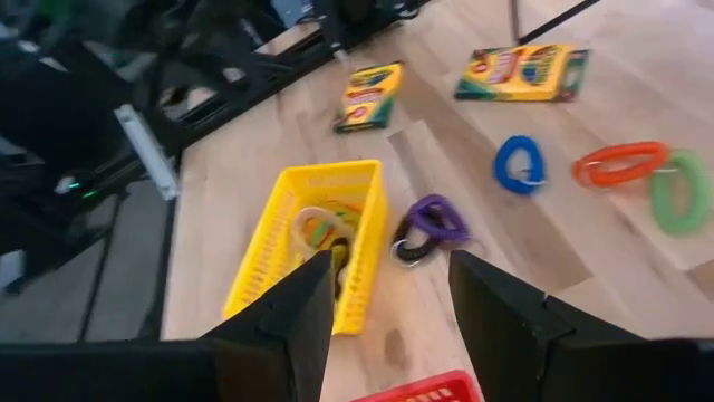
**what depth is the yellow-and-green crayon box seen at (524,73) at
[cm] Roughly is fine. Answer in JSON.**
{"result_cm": 36}

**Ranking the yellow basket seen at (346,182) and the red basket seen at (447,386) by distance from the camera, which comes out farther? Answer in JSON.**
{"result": "yellow basket"}

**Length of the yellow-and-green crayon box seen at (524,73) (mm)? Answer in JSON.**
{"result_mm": 114}

